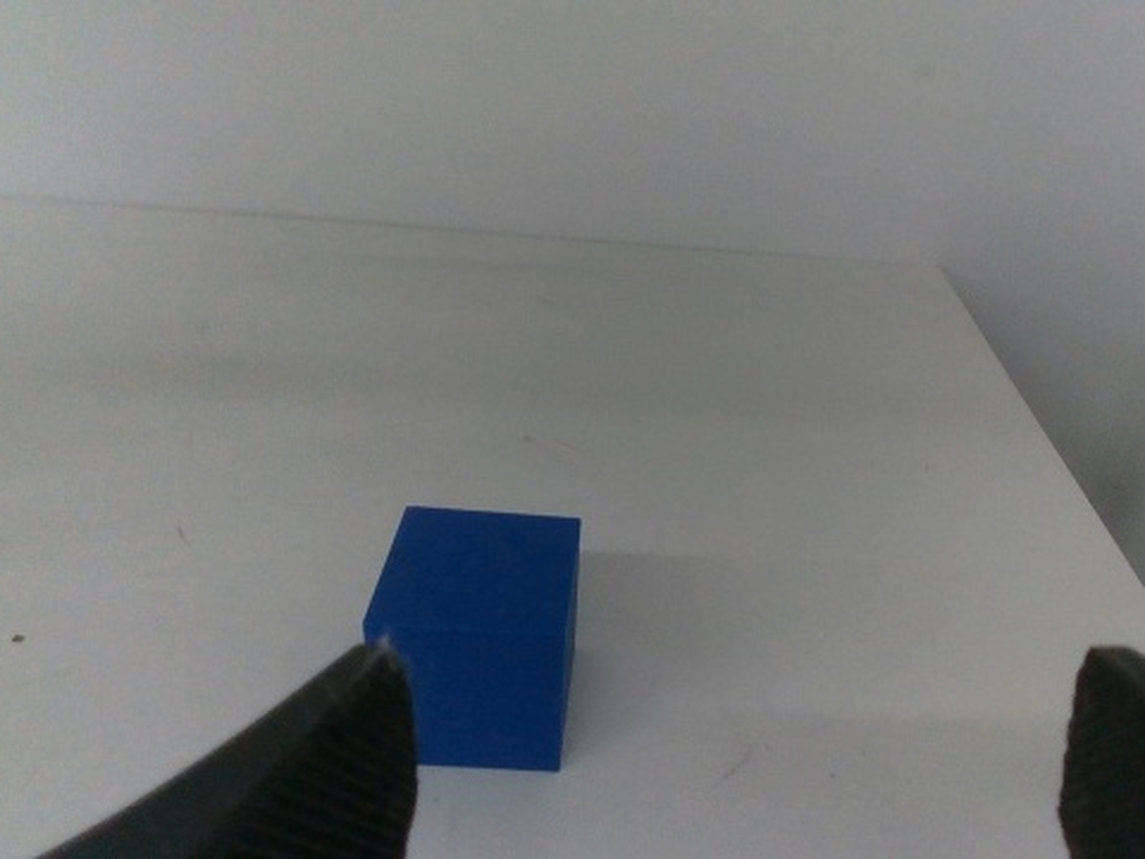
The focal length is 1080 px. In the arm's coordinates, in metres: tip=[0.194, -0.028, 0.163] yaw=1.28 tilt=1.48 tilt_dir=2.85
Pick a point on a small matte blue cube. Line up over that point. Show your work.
Small matte blue cube: pixel (475, 633)
Going straight down, the gripper lands: below the image
Gap right in the image ≈ -0.053 m
Gap up in the image ≈ 0.126 m
Image right, in the arm's axes = (cos(yaw), sin(yaw)) = (cos(1.28), sin(1.28)) = (0.287, 0.958)
Image up, in the arm's axes = (-sin(yaw), cos(yaw)) = (-0.958, 0.287)
Move = gap right × image right + gap up × image up = -0.053 × (0.287, 0.958) + 0.126 × (-0.958, 0.287) = (-0.136, -0.015) m
New position = tip + move = (0.194, -0.028) + (-0.136, -0.015) = (0.058, -0.043) m
Length of the move = √((-0.136)² + (-0.015)²) = 0.137 m
Already lined up (within 0.02 m)? 0.137 ≥ 0.02, so no
